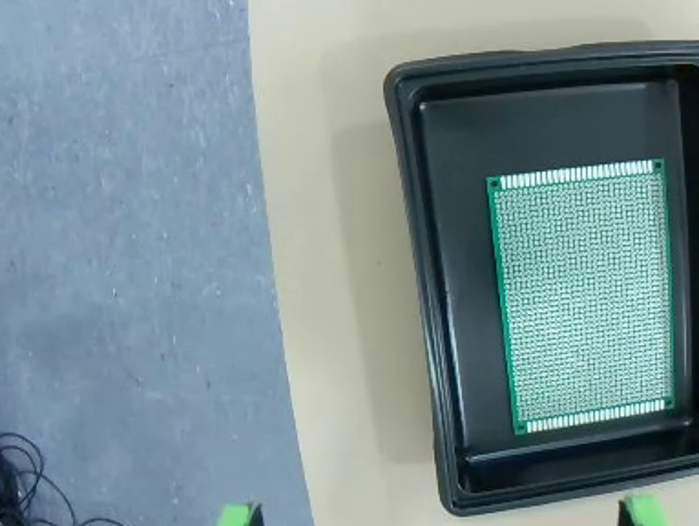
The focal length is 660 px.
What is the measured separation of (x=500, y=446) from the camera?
0.294 meters

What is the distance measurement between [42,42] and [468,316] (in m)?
1.192

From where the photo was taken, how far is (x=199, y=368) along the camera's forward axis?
1255 mm

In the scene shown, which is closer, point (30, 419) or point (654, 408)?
point (654, 408)

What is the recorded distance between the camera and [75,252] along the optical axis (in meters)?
1.234

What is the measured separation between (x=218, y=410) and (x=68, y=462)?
1.332 feet

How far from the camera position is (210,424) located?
1.277 metres

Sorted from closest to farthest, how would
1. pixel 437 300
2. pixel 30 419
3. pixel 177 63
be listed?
pixel 437 300 → pixel 177 63 → pixel 30 419

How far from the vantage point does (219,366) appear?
1.250m

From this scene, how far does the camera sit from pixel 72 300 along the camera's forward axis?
1.255m

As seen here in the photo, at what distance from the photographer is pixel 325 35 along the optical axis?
0.267m

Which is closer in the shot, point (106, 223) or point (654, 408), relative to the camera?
point (654, 408)

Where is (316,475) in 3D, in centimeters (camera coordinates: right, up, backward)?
(-1.8, -10.3, -30.8)

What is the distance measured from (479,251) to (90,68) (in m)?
1.108

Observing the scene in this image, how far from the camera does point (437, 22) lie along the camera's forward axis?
26.2cm

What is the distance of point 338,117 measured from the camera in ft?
0.898

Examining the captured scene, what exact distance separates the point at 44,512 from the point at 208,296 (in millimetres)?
710

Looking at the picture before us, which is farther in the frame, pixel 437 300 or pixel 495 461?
pixel 495 461

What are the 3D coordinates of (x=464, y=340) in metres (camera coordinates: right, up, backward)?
(0.051, -0.034, -0.285)

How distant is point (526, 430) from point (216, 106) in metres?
0.992

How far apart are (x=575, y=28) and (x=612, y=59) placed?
0.033 meters

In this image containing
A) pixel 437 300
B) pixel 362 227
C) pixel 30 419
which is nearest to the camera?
pixel 437 300

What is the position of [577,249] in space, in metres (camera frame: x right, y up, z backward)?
(0.099, 0.007, -0.274)
